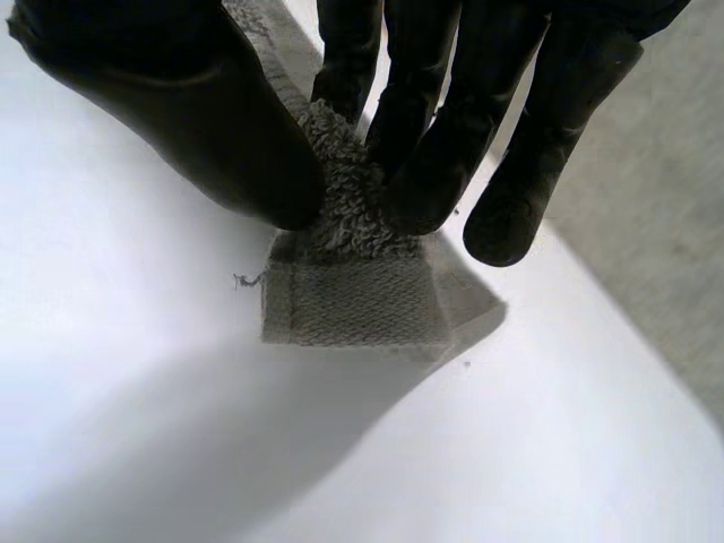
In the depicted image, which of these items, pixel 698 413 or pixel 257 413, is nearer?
pixel 257 413

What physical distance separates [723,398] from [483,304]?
0.365m

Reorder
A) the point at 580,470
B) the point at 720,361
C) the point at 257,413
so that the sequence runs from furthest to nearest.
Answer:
the point at 720,361 > the point at 580,470 > the point at 257,413

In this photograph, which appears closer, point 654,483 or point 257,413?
point 257,413

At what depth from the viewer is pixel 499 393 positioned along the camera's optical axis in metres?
0.387

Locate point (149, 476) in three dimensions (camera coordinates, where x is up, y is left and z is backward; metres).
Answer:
(-0.104, 0.103, -0.219)

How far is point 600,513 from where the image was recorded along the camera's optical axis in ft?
1.196

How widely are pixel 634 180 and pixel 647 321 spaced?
0.186m

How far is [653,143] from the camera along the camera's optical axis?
532 mm

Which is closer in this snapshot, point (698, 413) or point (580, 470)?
point (580, 470)

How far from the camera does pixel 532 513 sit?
1.080 ft

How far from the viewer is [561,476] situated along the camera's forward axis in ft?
1.193

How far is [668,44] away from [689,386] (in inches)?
16.48

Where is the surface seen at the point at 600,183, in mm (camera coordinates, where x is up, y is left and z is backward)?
(110, -317, -580)

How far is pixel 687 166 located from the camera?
0.517m

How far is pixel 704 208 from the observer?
0.516 meters

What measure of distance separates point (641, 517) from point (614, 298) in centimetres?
29.3

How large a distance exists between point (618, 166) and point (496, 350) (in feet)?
1.045

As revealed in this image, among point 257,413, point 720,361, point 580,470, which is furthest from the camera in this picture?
point 720,361

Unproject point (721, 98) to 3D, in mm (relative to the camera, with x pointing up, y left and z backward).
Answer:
(185, -398, -485)

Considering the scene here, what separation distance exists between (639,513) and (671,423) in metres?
0.173

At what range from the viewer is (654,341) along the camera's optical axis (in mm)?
583

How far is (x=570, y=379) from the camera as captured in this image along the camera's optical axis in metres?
0.456
